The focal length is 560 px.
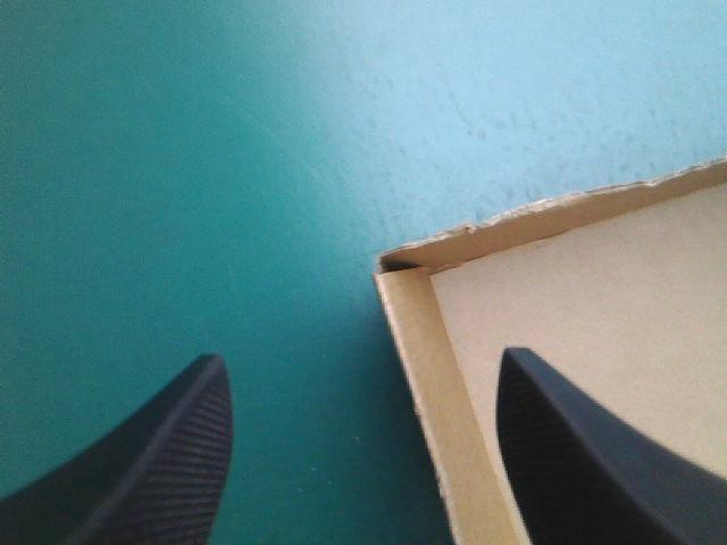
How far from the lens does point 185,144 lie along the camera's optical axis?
32.2 centimetres

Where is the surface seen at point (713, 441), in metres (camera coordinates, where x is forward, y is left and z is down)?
(0.268, -0.168, 0.093)

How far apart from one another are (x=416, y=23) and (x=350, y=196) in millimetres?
103

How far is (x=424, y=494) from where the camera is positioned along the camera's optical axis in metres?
0.29

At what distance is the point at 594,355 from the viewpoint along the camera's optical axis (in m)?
0.28

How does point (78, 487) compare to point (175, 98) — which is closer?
point (78, 487)

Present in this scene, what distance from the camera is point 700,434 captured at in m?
0.27

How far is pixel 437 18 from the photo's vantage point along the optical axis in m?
0.31

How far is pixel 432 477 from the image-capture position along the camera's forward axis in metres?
0.29

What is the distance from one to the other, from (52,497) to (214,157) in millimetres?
268

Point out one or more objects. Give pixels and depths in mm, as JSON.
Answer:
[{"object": "box", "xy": [567, 305], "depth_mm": 283}]

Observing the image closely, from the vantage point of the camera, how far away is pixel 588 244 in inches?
11.19

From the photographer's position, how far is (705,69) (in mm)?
284

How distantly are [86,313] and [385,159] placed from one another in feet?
0.62

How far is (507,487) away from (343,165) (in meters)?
0.19

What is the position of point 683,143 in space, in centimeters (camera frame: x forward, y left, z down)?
(28.4, -16.2, -5.1)

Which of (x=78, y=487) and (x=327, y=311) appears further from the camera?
(x=327, y=311)
